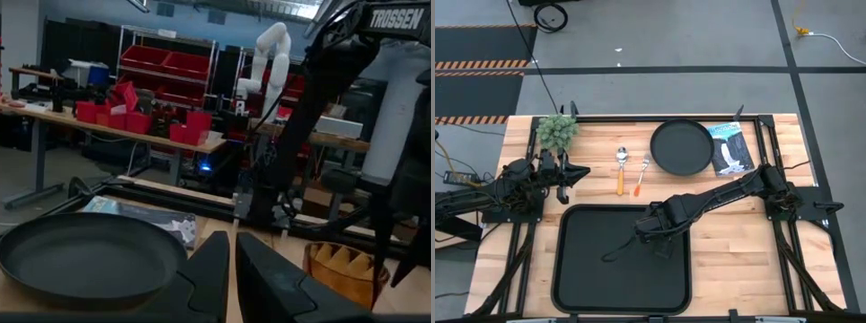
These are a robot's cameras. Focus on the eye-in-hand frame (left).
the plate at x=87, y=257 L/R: left
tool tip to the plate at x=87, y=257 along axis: 33.9 cm
